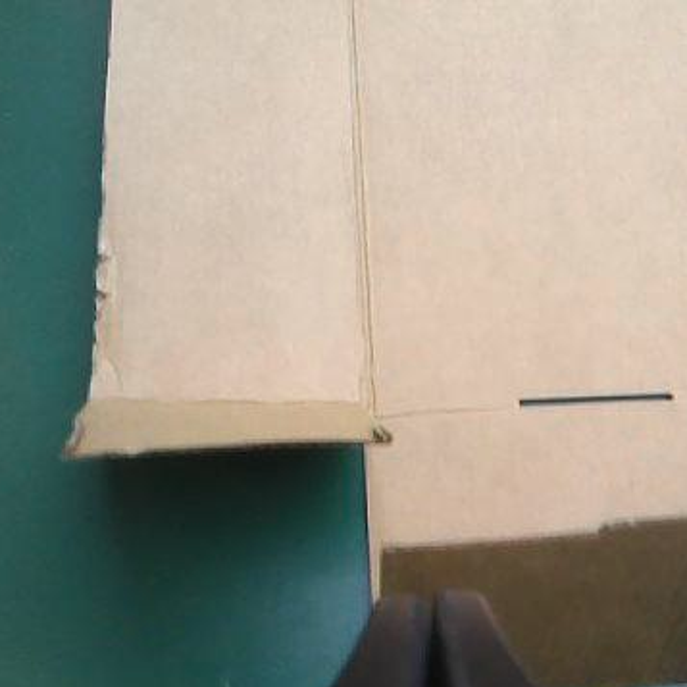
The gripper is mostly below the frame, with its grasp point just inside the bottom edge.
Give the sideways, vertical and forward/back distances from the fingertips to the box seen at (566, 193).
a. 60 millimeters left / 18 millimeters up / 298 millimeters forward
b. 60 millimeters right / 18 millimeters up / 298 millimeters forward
b.
